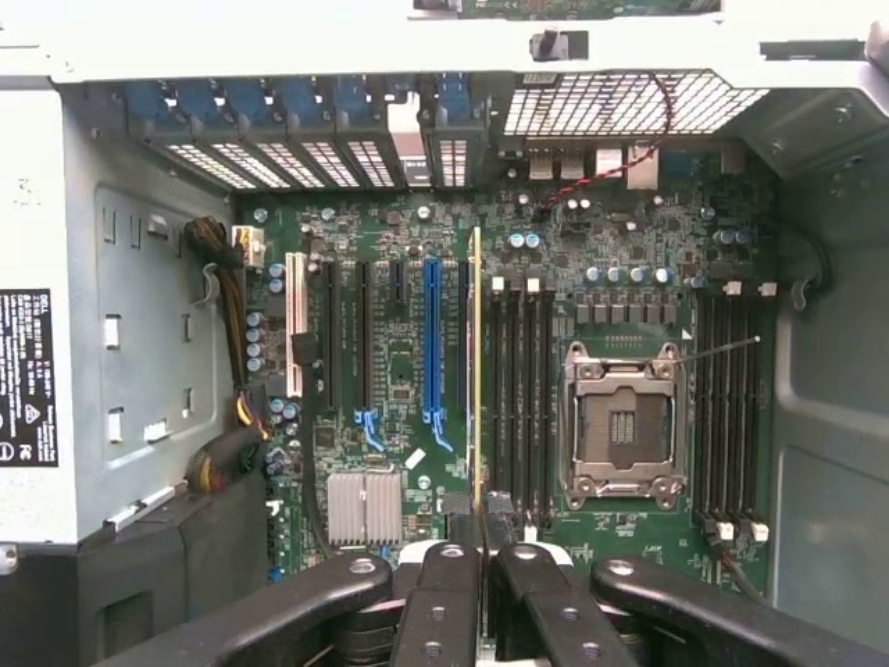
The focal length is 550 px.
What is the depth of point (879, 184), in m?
0.25
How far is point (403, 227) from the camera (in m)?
0.33
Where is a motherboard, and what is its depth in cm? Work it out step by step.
Pixel: (618, 406)
Endpoints: (249, 370), (771, 370)
Size in pixels = 771 - 249 = 522 px
Physical size ≈ 31.8 cm
Distance from the camera = focal length · physical size / size in pixels = 550 · 31.8 / 522 = 33.5 cm
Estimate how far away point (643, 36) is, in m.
0.18
